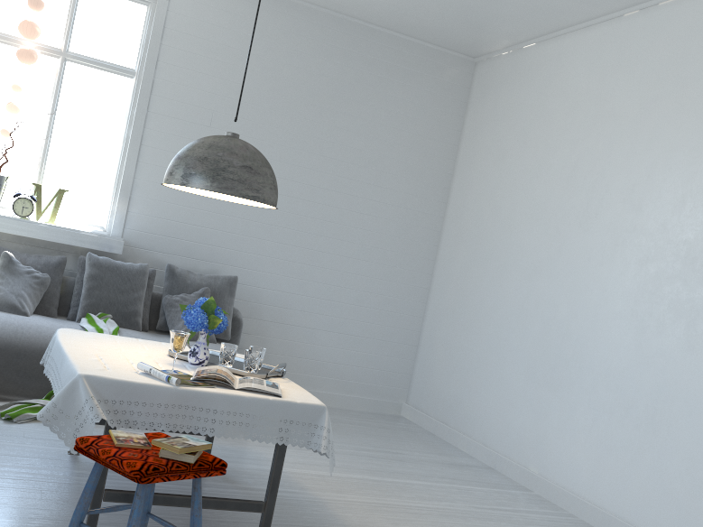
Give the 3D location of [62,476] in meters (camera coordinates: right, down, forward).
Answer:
(-1.50, 1.11, 4.15)

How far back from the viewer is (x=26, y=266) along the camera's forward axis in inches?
243

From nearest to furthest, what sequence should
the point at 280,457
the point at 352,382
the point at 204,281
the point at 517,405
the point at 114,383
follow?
the point at 114,383 < the point at 280,457 < the point at 517,405 < the point at 204,281 < the point at 352,382

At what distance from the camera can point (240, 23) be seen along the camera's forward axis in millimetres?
7224

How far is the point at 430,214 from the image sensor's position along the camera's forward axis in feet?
26.4

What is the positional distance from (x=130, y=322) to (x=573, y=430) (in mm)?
3479

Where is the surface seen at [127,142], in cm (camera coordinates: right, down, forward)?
(-194, -105, 695)

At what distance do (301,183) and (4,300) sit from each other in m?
2.86

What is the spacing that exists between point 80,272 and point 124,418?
3388 millimetres

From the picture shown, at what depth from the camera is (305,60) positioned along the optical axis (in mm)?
7470

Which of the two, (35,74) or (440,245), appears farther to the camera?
(440,245)

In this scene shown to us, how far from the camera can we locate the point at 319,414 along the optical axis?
3683mm

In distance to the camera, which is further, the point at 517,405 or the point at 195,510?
the point at 517,405

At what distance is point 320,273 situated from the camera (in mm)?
7670

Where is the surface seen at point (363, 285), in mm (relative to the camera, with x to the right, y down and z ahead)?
(115, 218, 7844)

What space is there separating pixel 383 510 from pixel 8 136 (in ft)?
14.0

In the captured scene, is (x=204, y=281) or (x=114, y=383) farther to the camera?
(x=204, y=281)

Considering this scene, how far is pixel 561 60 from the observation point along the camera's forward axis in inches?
265

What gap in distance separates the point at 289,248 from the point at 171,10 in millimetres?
2341

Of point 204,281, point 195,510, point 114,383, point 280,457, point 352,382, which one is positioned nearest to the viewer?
point 195,510

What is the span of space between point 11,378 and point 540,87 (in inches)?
189

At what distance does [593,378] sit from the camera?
18.4 ft

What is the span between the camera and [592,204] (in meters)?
5.99
